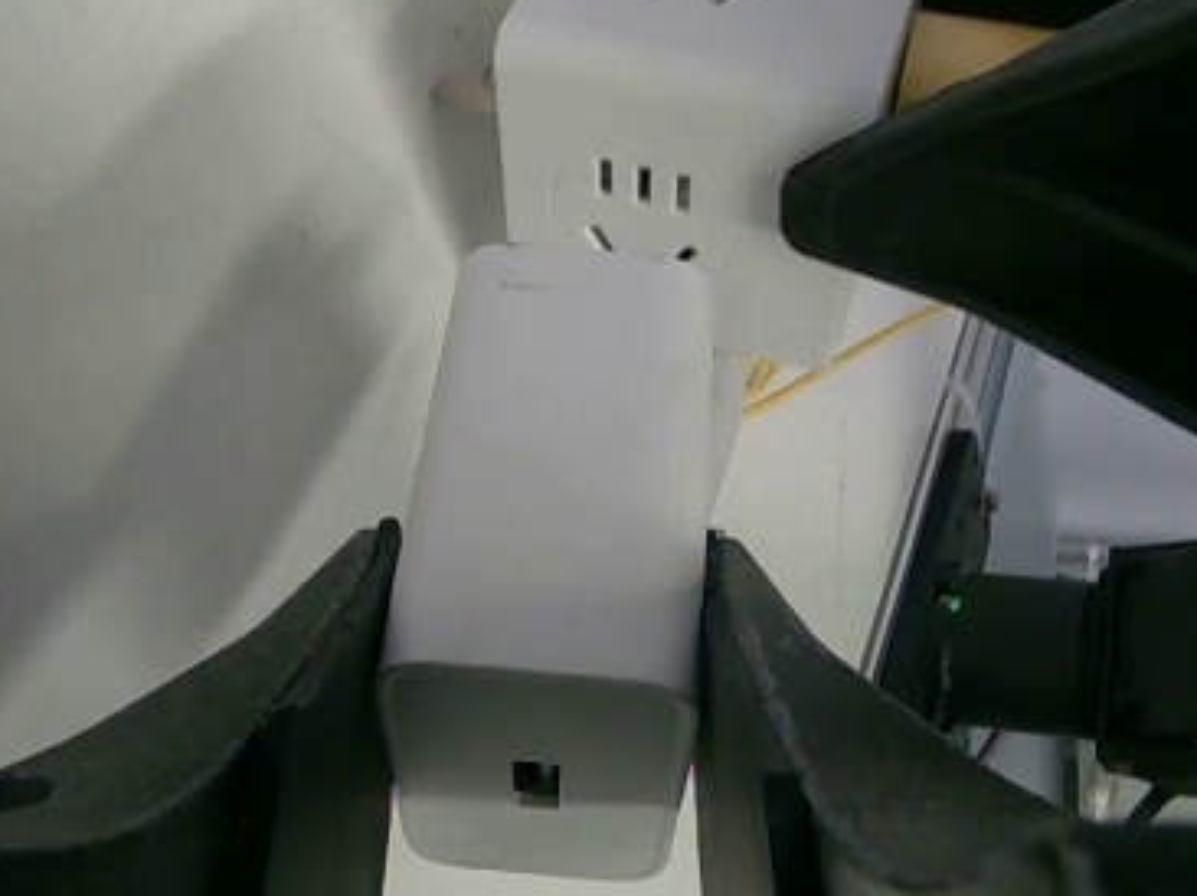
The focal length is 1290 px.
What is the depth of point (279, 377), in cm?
19.2
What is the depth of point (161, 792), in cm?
7.3
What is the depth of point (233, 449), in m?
0.184
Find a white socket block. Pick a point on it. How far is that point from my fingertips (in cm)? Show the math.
Where the fingertips would meet: at (555, 559), depth ~ 14.9 cm
White socket block: at (711, 24), depth ~ 19.4 cm
Ahead = object depth - fingertip depth = 19.4 - 14.9 = 4.5 cm
Right of the fingertips ~ 2.2 cm
Down from the fingertips ~ -7.6 cm
Distance = sqrt(ahead**2 + right**2 + down**2) = sqrt(4.5**2 + 2.2**2 + (-7.6)**2) = 9.1 cm
